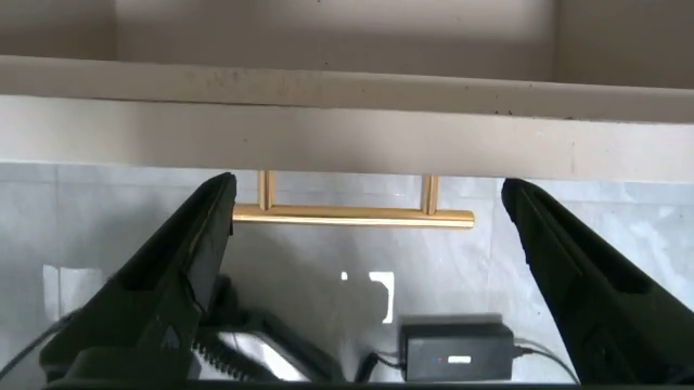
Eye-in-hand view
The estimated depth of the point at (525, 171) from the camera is 11.0 centimeters.
